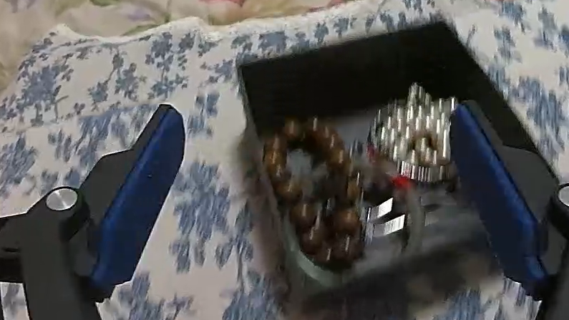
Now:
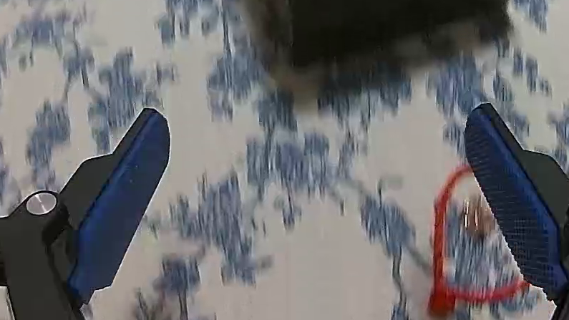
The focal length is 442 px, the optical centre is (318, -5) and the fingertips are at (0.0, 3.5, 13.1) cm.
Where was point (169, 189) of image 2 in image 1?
out of view
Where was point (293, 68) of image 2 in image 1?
[304, 314]
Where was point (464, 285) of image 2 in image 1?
out of view
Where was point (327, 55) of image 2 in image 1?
[337, 298]
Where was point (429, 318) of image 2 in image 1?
out of view
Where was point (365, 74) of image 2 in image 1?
[372, 317]
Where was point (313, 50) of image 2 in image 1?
[324, 297]
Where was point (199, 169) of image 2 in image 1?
out of view
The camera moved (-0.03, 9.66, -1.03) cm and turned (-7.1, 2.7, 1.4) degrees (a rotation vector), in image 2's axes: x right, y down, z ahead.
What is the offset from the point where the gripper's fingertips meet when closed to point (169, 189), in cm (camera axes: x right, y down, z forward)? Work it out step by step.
Match in image 1: out of view, so can't triangulate
Depth ≈ 15.9 cm
Right of the camera ≈ -6.0 cm
Down from the camera ≈ 7.8 cm
From the fingertips = (right, down, depth) - fingertips = (-6.0, 7.8, 15.9) - (0.0, 3.5, 13.1) = (-6.0, 4.3, 2.8) cm
Is that point where the fingertips would close? no
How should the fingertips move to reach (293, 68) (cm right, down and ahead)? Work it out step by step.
Match in image 1: (304, 314)
Lens distortion: too large to triangulate
Depth ≈ 20.1 cm
Right of the camera = (x - centre x) × depth / focal length = (293 - 318) × 20.1 / 442 = -1.1 cm
Down from the camera = (y - centre y) × depth / focal length = (68 - (-5)) × 20.1 / 442 = 3.3 cm
From the fingertips = (right, down, depth) - fingertips = (-1.1, 3.3, 20.1) - (0.0, 3.5, 13.1) = (-1.1, -0.2, 7.0) cm
Is that point where the fingertips would close? no
